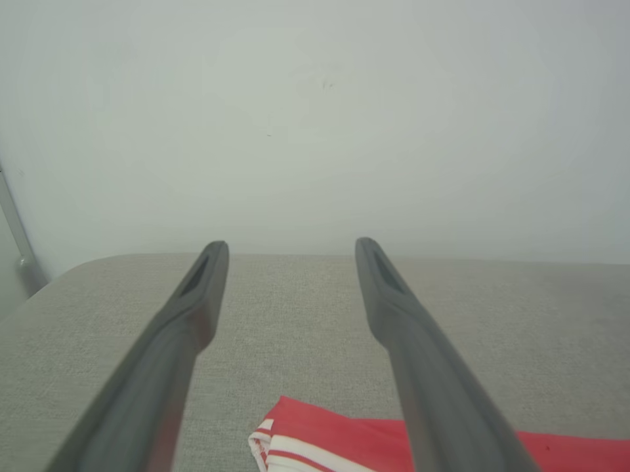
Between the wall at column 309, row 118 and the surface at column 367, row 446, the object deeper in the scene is the wall at column 309, row 118.
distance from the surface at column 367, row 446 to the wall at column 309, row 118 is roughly 509 millimetres
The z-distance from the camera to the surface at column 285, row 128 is 590 millimetres.
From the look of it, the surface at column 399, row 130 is 593 millimetres from the camera.
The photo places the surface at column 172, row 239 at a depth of 692 millimetres.
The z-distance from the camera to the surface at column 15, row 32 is 510 millimetres.
